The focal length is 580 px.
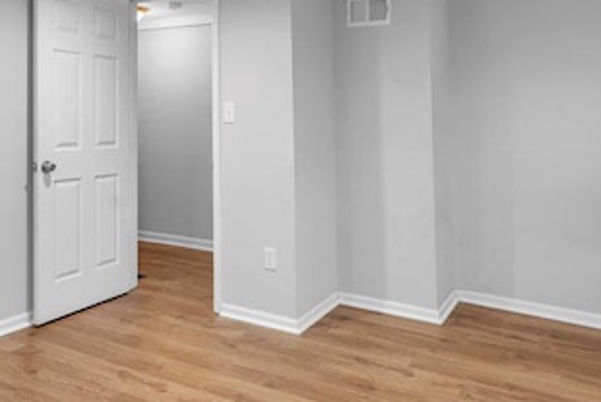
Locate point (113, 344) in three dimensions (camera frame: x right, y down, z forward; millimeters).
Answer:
(-1070, 795, 3357)

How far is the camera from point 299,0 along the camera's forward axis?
3423mm

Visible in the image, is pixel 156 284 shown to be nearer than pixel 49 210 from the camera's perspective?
No

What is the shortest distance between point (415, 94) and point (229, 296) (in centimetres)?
177

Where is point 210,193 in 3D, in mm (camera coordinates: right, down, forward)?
(-885, -96, 5592)

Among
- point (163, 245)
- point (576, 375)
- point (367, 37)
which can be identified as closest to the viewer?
point (576, 375)

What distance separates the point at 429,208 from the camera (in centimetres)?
373

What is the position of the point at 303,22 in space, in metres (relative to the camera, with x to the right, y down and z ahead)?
(0.01, -1.12, 3.48)

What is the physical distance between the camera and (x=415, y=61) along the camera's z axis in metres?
3.62

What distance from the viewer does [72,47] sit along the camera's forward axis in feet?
11.5

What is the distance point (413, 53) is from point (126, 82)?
199 centimetres

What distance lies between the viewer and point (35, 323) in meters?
3.54

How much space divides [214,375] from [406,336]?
3.91 feet

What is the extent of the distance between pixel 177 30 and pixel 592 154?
3.86 metres

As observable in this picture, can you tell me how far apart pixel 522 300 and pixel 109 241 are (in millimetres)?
2803

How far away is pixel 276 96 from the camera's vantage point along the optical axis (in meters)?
3.47

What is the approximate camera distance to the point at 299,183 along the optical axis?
11.7ft

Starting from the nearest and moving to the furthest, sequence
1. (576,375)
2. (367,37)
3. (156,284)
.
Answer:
(576,375) → (367,37) → (156,284)

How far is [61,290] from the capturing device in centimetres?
366

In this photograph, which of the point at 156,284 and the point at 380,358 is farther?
the point at 156,284

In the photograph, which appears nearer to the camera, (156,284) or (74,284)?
(74,284)

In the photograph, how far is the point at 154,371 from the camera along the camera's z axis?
9.98ft

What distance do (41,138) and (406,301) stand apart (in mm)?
2508
